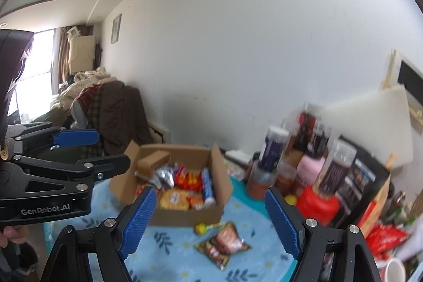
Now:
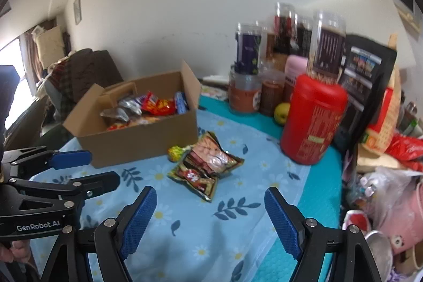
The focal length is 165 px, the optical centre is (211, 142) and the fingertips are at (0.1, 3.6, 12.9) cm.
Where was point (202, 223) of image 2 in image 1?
out of view
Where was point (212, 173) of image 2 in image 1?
[229, 253]
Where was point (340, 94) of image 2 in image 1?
[332, 207]
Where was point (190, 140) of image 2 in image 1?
[214, 222]
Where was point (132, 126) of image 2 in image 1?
[171, 208]
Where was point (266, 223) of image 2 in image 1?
out of view
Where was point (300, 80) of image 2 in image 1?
[306, 191]
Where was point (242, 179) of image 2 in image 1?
[247, 257]
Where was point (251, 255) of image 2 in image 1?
out of view
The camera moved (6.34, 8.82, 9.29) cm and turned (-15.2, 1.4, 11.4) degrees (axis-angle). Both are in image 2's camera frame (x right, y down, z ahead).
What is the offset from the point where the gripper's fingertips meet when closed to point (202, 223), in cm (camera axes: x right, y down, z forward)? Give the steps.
In image 1: out of view, so can't triangulate
Depth ≈ 20.7 cm
Right of the camera ≈ -1.3 cm
Down from the camera ≈ 11.1 cm
Offset = (right, down, depth) - fingertips = (-1.3, 11.1, 20.7) - (0.1, 3.6, 12.9) = (-1.4, 7.5, 7.8) cm
Between the fingers? no
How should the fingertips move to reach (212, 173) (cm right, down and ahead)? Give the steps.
In image 1: (229, 253)
Lens distortion: too large to triangulate
Depth ≈ 23.4 cm
Right of the camera = (x - centre x) × depth / focal length = (212 - 211) × 23.4 / 165 = 0.1 cm
Down from the camera = (y - centre y) × depth / focal length = (173 - 142) × 23.4 / 165 = 4.4 cm
Offset = (right, down, depth) - fingertips = (0.1, 4.4, 23.4) - (0.1, 3.6, 12.9) = (0.0, 0.8, 10.5) cm
Between the fingers? no
